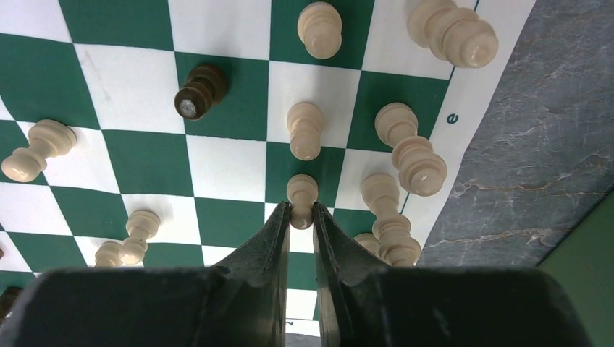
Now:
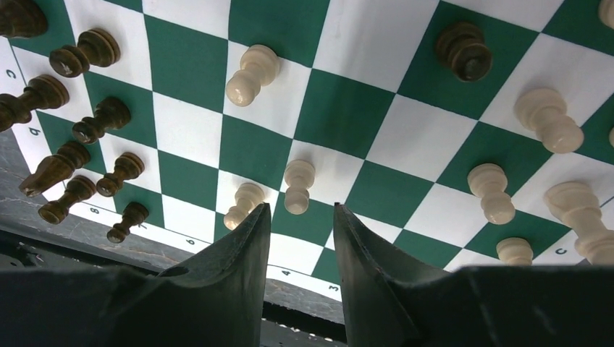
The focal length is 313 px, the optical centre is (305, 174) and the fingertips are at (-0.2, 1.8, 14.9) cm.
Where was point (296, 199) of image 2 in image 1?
[128, 251]
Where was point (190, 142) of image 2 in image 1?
[32, 217]
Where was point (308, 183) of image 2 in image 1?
[148, 231]
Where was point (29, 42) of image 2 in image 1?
out of view
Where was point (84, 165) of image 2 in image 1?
out of view
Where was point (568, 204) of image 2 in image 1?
[370, 196]
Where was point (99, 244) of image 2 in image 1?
out of view
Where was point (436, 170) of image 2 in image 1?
[260, 191]
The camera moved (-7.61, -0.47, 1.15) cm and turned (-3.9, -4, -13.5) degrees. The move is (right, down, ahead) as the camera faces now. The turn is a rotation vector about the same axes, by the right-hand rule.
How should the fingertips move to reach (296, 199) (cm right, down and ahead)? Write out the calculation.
Match in image 1: (128, 251)
Lens distortion: small
Corrected for the turn = (128, 251) rotated by (3.9, 4, 13.5) degrees = (147, 188)
Disparity in x = 147 - 296 = -149 px
Pixels from centre = 147 - 305 = -158 px
Depth = (focal length × move right - pixels from centre × move ahead) / disparity = (313 × (-7.61) - (-158) × 1.15) / (-149) = (-2381.93 - (-181.7)) / (-149) = -2200.23 / (-149) = 14.8 cm
Right of the camera = (x - centre x) × depth / focal length = (296 - 305) × 14.8 / 313 = -0.4 cm
Down from the camera = (y - centre y) × depth / focal length = (199 - 174) × 14.8 / 313 = 1.2 cm
Offset = (right, down, depth) - fingertips = (-0.4, 1.2, 14.8) - (-0.2, 1.8, 14.9) = (-0.2, -0.6, -0.1) cm
Between the fingers? yes
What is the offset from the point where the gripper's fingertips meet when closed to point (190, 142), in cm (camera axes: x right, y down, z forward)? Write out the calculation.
Match in image 1: (32, 217)
Lens distortion: small
Corrected for the turn = (32, 217) rotated by (3.9, 4, 13.5) degrees = (68, 135)
Disparity in x = 68 - 190 = -122 px
Pixels from centre = 68 - 305 = -237 px
Depth = (focal length × move right - pixels from centre × move ahead) / disparity = (313 × (-7.61) - (-237) × 1.15) / (-122) = (-2381.93 - (-272.55)) / (-122) = -2109.38 / (-122) = 17.3 cm
Right of the camera = (x - centre x) × depth / focal length = (190 - 305) × 17.3 / 313 = -6.4 cm
Down from the camera = (y - centre y) × depth / focal length = (142 - 174) × 17.3 / 313 = -1.8 cm
Offset = (right, down, depth) - fingertips = (-6.4, -1.8, 17.3) - (-0.2, 1.8, 14.9) = (-6.2, -3.6, 2.4) cm
Between the fingers? no
